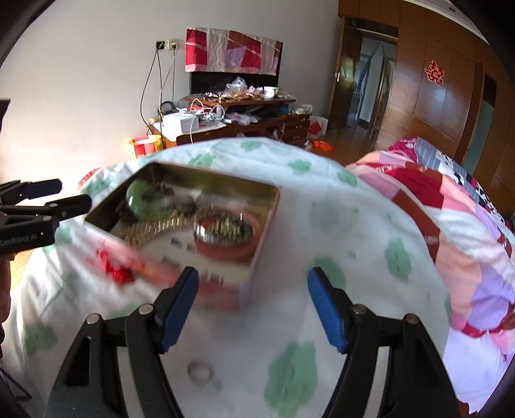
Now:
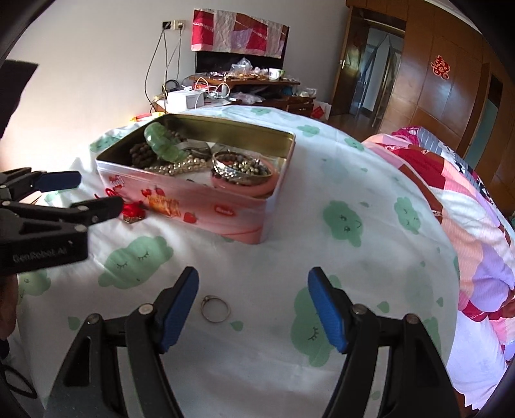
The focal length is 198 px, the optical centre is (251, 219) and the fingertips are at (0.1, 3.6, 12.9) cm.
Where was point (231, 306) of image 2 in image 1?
[213, 369]
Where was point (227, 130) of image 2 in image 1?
[212, 179]
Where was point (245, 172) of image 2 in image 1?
[226, 237]
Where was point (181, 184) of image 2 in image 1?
[164, 252]
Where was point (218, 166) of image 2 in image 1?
[199, 233]
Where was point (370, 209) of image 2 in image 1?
[358, 260]
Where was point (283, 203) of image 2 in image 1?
[265, 265]
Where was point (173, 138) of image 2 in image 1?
[157, 193]
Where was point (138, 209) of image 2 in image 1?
[126, 274]
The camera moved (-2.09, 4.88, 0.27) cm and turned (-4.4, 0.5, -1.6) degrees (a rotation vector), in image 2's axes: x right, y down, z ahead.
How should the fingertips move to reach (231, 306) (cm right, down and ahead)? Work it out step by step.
Same point in image 1: (213, 369)
Lens distortion: too large to triangulate
Estimated depth: about 12.7 cm
Right of the camera: about -1.4 cm
Down from the camera: about 6.1 cm
From the fingertips = (right, down, depth) - fingertips = (-1.4, 6.1, 12.7) - (0.1, 3.6, 12.9) = (-1.5, 2.5, -0.2) cm
Is that point where the fingertips would close? no
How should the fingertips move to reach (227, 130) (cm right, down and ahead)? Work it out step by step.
Same point in image 1: (212, 179)
Lens distortion: too large to triangulate
Estimated depth: about 25.7 cm
Right of the camera: about -3.3 cm
Down from the camera: about -12.5 cm
From the fingertips = (right, down, depth) - fingertips = (-3.3, -12.5, 25.7) - (0.1, 3.6, 12.9) = (-3.4, -16.1, 12.8) cm
Is that point where the fingertips would close? no
